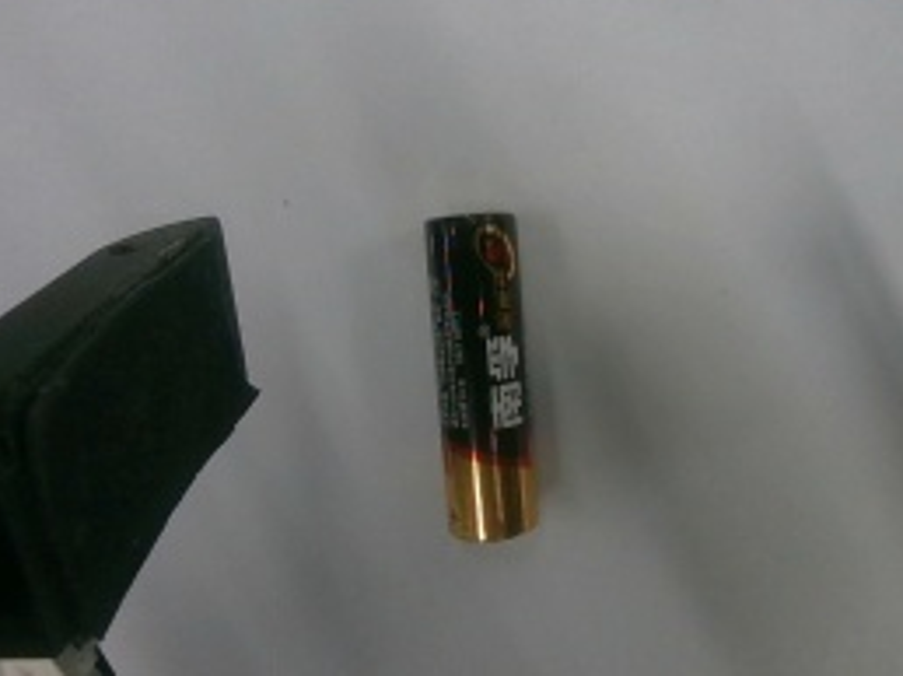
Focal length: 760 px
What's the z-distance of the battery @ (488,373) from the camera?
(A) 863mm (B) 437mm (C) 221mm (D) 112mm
(D) 112mm
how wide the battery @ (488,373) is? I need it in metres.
0.013m
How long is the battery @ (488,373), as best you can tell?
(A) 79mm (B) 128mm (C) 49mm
(C) 49mm
